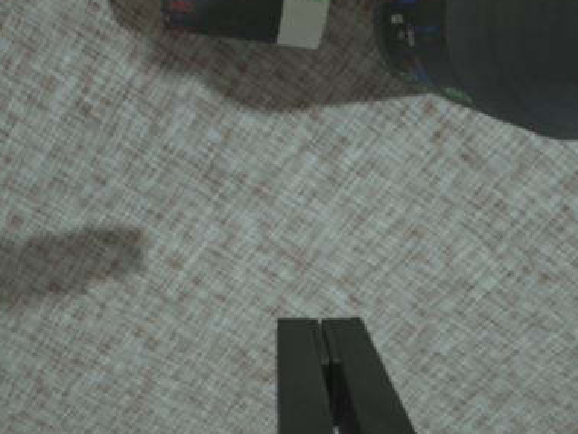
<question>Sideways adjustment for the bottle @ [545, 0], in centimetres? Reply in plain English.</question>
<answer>The sideways correction needed to align the end effector with the bottle @ [545, 0] is 4.2 centimetres right.</answer>
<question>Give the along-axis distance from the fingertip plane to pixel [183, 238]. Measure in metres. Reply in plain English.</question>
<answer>To be level with pixel [183, 238], the gripper must still advance 0.099 metres.</answer>
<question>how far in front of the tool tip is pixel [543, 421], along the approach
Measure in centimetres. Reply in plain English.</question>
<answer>In the pointing direction, the distance still to close between the jaws and pixel [543, 421] is 9.5 centimetres.</answer>
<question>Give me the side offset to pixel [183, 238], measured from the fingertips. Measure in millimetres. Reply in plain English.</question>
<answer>Relative to the jaws, the side-to-side position of pixel [183, 238] is 53 millimetres left.</answer>
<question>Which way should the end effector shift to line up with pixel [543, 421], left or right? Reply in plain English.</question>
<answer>Pixel [543, 421] is positioned to the gripper's right.</answer>
